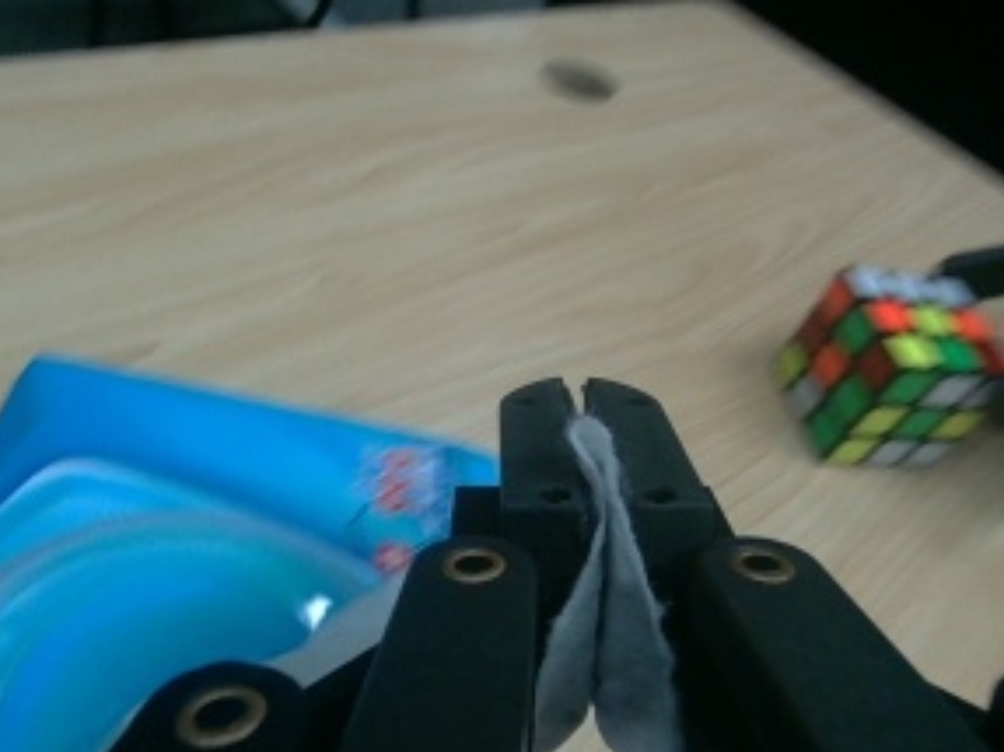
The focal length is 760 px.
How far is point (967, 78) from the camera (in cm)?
66.5
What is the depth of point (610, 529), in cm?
8.5
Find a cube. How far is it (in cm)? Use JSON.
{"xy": [893, 362], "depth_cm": 27.1}
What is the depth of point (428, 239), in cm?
33.8
